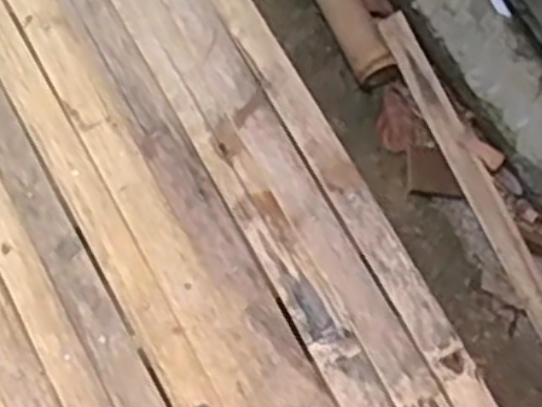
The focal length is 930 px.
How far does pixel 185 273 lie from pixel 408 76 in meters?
0.585

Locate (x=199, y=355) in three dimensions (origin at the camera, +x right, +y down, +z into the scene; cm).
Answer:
(-4.3, 9.3, 57.3)

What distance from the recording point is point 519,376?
0.990m

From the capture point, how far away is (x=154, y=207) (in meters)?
0.601

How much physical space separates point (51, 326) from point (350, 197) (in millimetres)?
204

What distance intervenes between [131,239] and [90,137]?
7.6cm

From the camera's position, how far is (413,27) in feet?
3.600

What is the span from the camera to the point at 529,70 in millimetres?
1024

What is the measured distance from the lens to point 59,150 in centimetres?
61.3

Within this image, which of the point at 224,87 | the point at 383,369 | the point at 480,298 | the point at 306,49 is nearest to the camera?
the point at 383,369

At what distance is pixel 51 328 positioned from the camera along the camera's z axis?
578 mm

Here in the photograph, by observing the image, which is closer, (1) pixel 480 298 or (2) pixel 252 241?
(2) pixel 252 241

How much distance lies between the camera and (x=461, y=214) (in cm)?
105.2

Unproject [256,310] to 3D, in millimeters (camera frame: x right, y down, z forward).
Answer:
(-9, 67, 579)

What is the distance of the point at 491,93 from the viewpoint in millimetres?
1037

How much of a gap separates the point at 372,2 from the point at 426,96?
14.2cm

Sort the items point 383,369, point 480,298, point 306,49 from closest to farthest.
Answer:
point 383,369 < point 480,298 < point 306,49

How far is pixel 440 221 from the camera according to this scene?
105.2 centimetres

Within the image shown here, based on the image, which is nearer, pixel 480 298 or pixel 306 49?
pixel 480 298

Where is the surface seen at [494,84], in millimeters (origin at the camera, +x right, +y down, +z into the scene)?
(249, -132, 1032)

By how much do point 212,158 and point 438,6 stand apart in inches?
21.08

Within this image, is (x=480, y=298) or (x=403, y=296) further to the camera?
(x=480, y=298)

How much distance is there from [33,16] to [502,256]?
60.8cm
